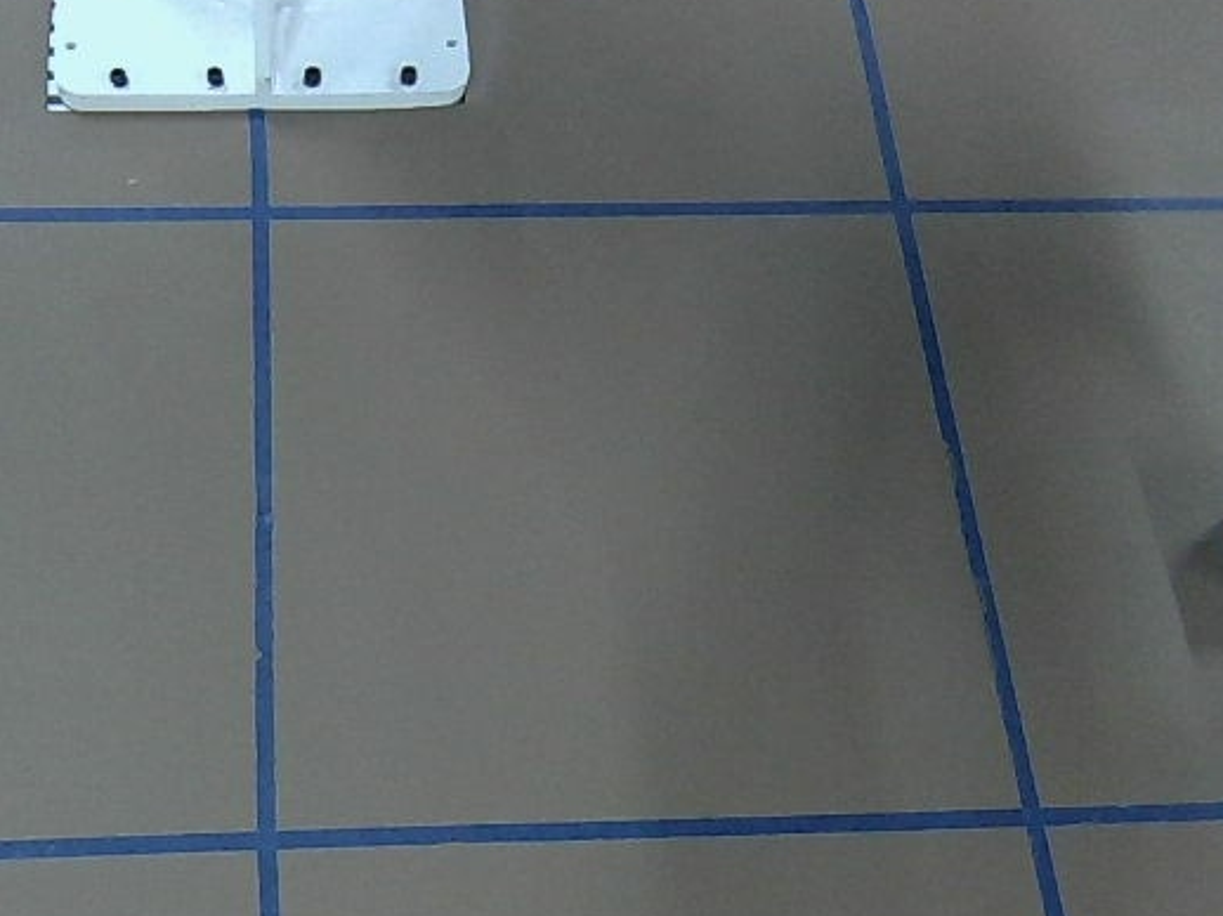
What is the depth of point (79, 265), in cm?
97.2
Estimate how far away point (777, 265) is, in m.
1.003
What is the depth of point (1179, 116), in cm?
106.5
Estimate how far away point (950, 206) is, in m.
1.021
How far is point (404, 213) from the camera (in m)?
1.004
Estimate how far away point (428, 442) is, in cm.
93.3
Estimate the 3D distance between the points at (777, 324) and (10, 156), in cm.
48.1
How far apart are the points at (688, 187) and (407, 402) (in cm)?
23.9
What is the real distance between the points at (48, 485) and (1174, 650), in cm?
63.3
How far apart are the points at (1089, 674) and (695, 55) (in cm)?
47.4
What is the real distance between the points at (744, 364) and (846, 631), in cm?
17.9
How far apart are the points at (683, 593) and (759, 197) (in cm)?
28.5
